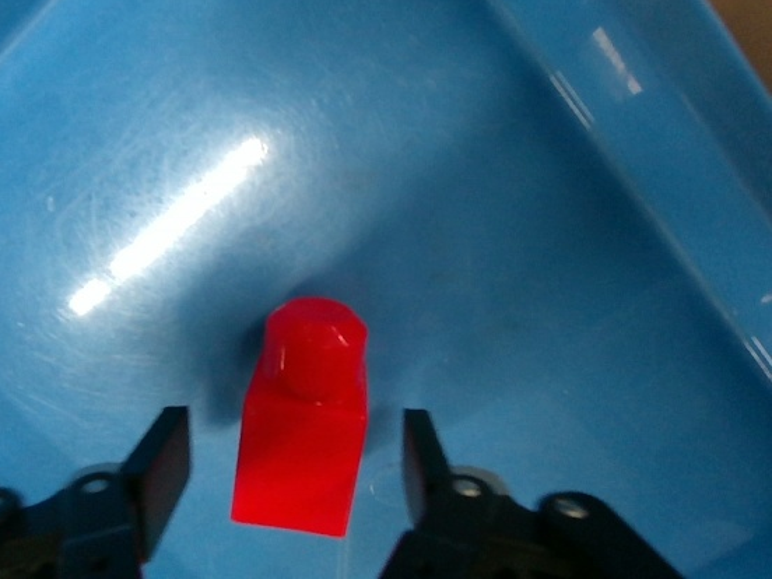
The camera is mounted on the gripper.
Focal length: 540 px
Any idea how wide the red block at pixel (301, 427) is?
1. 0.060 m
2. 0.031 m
2
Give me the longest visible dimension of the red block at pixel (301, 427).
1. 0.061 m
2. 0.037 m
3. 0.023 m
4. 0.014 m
1
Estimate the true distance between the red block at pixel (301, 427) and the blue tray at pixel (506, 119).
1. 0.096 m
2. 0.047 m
1
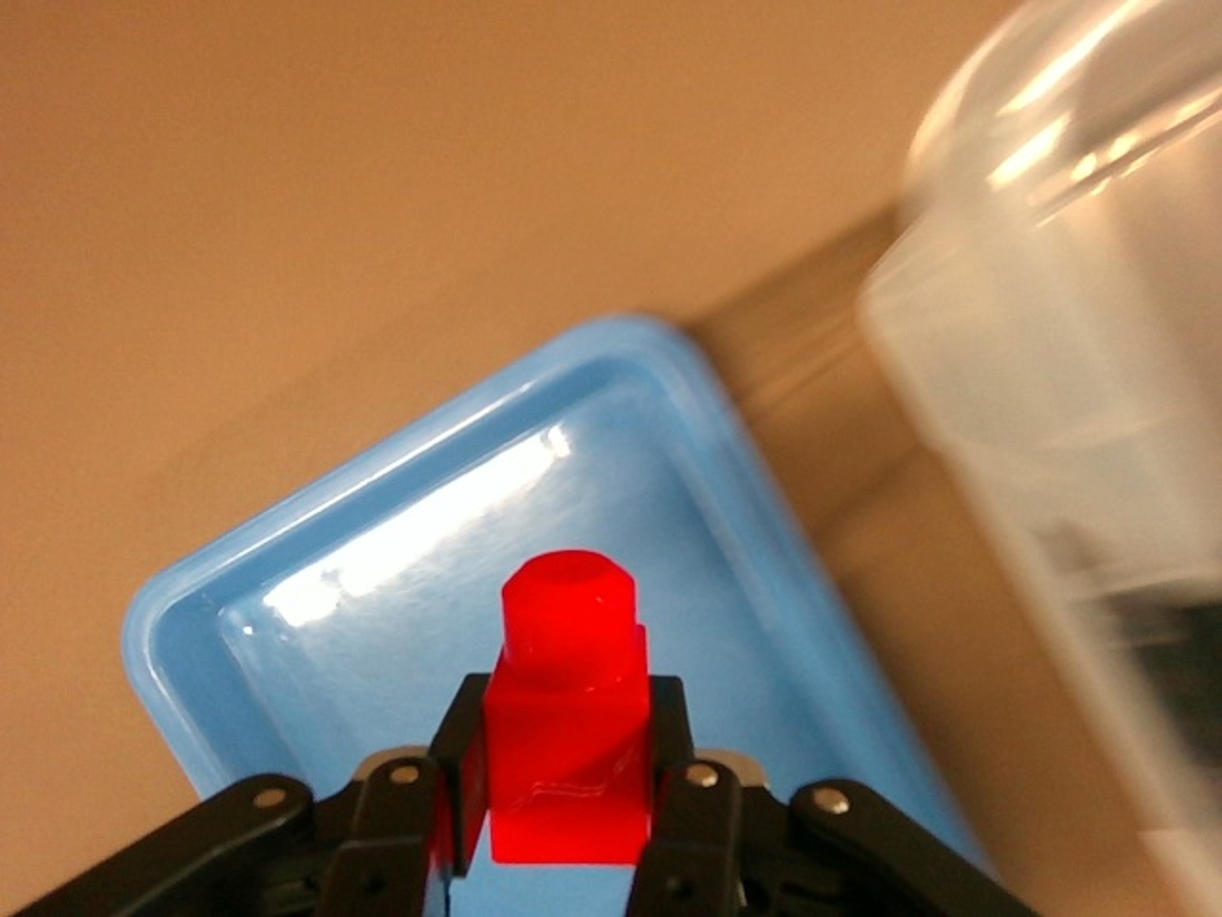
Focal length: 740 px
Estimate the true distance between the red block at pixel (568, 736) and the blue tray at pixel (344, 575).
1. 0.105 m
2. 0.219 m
2
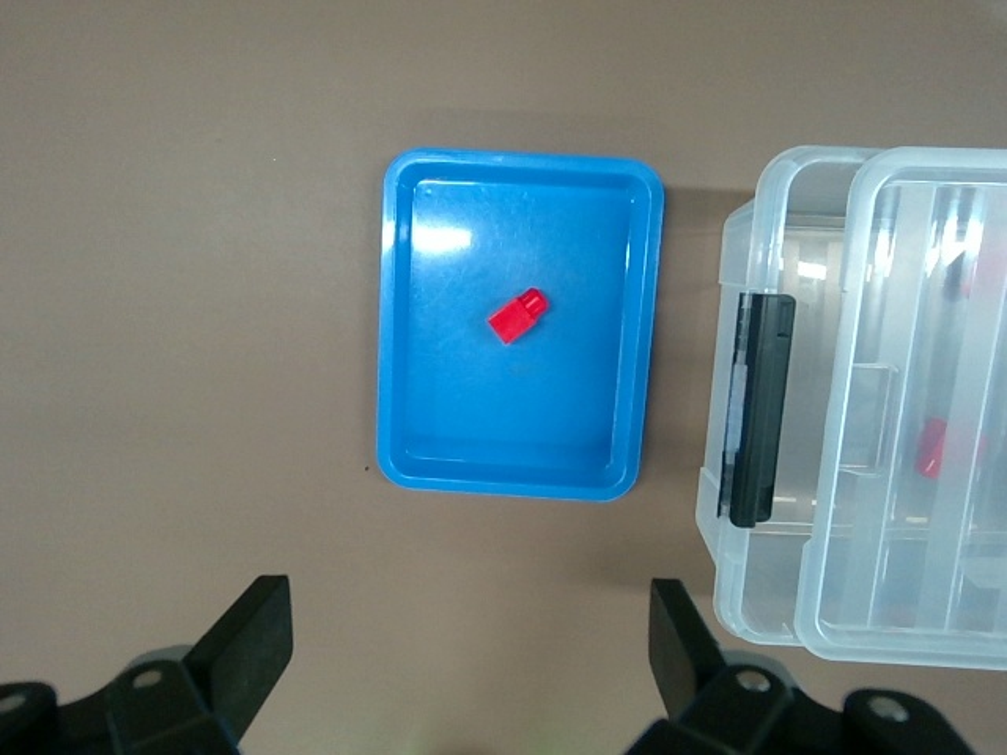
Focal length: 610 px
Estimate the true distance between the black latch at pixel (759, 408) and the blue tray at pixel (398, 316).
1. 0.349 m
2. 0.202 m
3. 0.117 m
1
